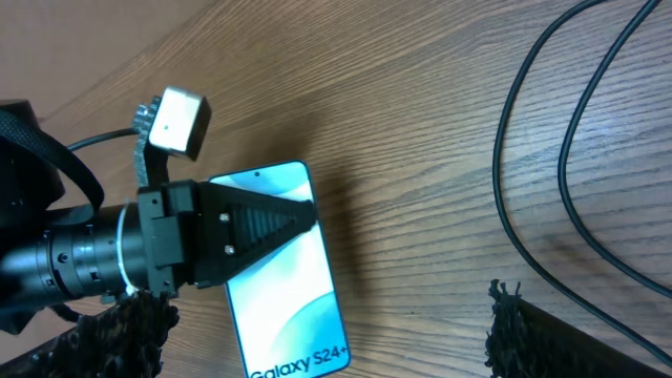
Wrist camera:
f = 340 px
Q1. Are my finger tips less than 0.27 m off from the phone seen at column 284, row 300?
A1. Yep

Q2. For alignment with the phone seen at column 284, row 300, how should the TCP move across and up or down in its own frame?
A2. Left: 0.036 m and down: 0.104 m

